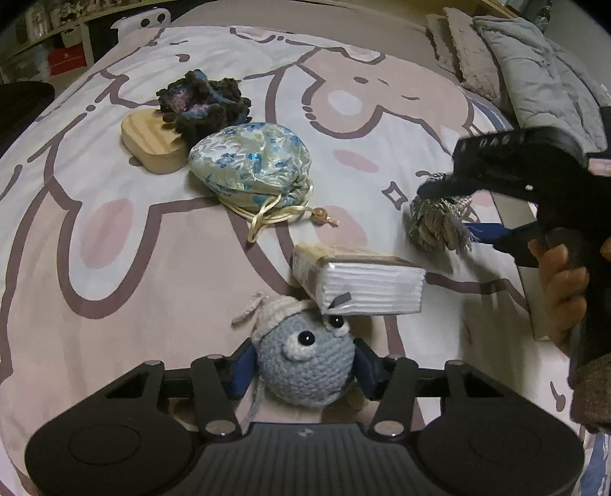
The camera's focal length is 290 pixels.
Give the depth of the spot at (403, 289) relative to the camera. 12.9 cm.
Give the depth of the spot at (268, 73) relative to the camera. 31.3 cm.
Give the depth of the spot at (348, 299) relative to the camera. 12.2 cm.
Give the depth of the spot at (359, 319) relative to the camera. 18.2 cm.
